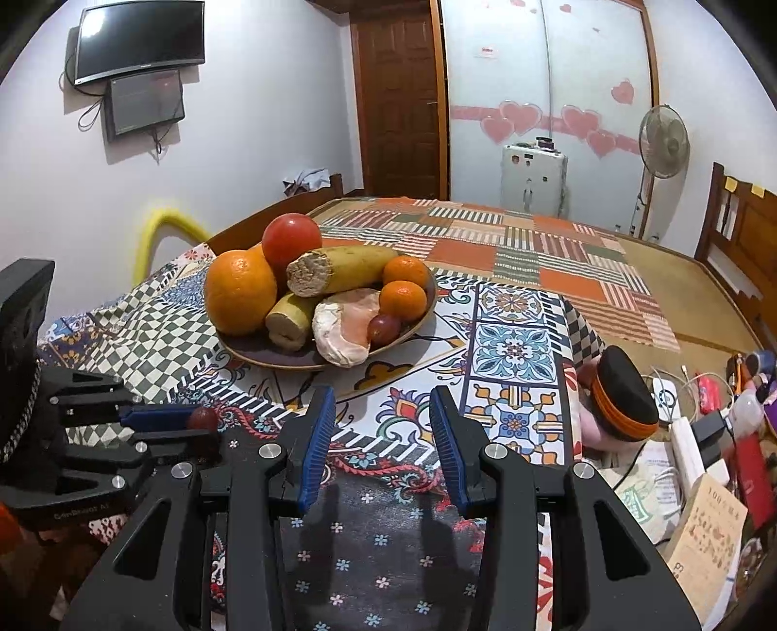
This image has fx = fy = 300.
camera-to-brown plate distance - 8 in
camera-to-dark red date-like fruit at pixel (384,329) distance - 8 in
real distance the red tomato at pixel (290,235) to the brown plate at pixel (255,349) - 3 in
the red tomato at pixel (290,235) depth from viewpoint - 8 in
